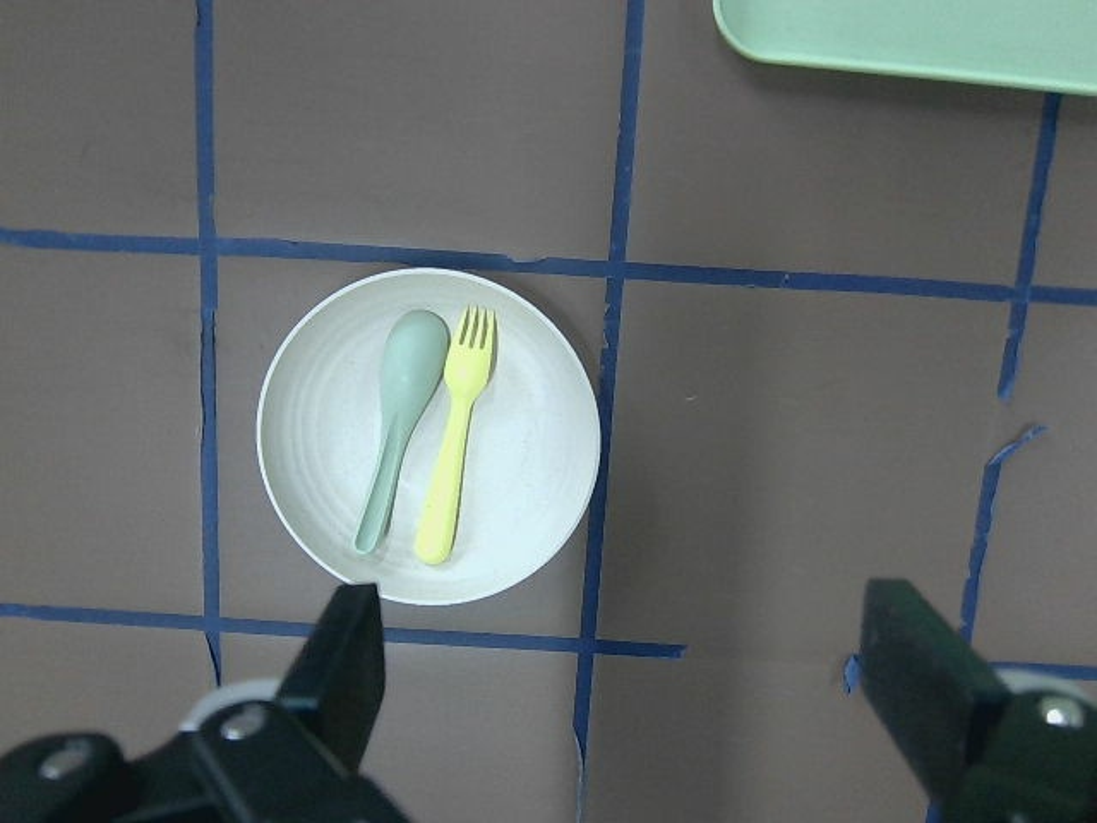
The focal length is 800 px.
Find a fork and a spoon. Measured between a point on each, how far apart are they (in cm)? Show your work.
Fork: at (470, 355), depth ≈ 46.3 cm
Spoon: at (413, 360), depth ≈ 46.2 cm
Gap in the image plane ≈ 3.3 cm
Depth gap = 46.3 - 46.2 = 0.1 cm
Straight-line distance = √(gap in the image plane² + depth gap²) = √(3.3² + 0.1²) = 3.3 cm
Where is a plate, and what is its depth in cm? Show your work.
Location: (535, 436)
Edges: (257, 437), (599, 437)
Size in the image = 599 - 257 = 342 px
Actual size ≈ 19.9 cm
Distance from the camera = focal length × actual size / size in the image = 800 × 19.9 / 342 = 46.5 cm
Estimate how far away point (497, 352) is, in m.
0.475
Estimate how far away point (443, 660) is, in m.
0.516
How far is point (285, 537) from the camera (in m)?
0.502
